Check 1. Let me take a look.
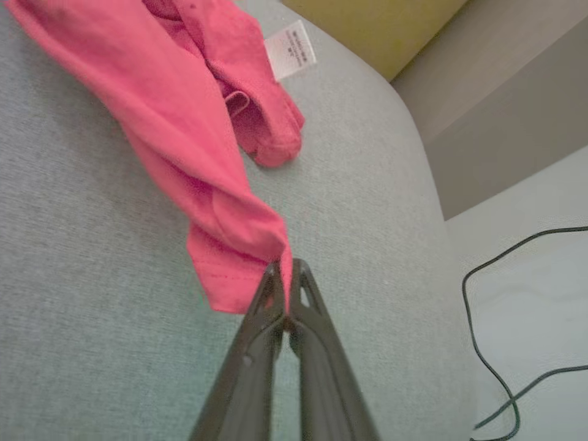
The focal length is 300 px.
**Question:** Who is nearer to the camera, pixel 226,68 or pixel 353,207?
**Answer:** Pixel 226,68.

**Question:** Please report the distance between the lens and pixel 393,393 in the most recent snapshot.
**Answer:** 8.1 inches.

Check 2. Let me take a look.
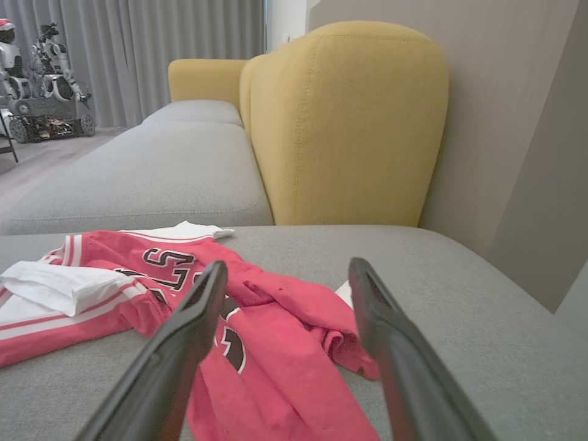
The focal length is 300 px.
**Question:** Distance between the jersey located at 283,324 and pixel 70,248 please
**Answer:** 9.7 inches.

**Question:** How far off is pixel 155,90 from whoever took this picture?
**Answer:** 132.1 inches.

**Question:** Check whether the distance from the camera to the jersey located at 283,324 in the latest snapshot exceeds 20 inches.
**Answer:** No.

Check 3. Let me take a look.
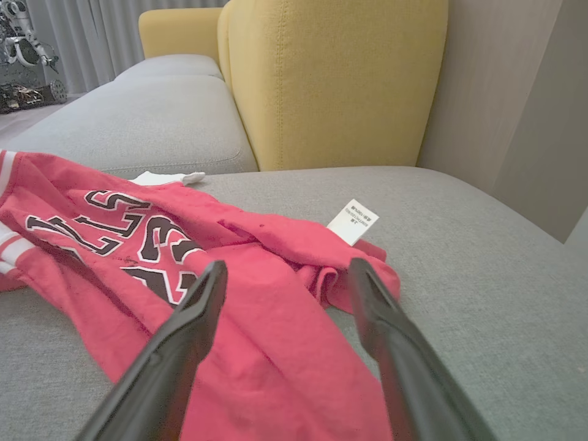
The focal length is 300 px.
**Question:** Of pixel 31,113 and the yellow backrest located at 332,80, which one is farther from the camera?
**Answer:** Pixel 31,113.

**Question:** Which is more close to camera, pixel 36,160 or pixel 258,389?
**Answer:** Pixel 258,389.

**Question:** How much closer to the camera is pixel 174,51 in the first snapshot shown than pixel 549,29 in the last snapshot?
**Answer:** 8.7 inches.

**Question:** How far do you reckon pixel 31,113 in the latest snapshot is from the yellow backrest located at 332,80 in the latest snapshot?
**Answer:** 119.9 inches.

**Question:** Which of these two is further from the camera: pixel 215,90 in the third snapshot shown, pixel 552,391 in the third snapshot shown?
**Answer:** Pixel 215,90 in the third snapshot shown.

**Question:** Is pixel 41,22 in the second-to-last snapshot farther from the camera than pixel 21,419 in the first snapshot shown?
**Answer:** Yes.

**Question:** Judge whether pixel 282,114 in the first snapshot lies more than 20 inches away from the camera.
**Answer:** No.

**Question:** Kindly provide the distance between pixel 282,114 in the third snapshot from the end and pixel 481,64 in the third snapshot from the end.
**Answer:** 15.8 inches.

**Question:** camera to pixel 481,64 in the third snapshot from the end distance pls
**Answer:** 18.1 inches.

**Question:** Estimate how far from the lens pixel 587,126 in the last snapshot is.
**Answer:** 18.1 inches.

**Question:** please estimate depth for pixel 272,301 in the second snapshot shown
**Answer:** 10.8 inches.

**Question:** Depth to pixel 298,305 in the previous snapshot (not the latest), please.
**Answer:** 10.1 inches.

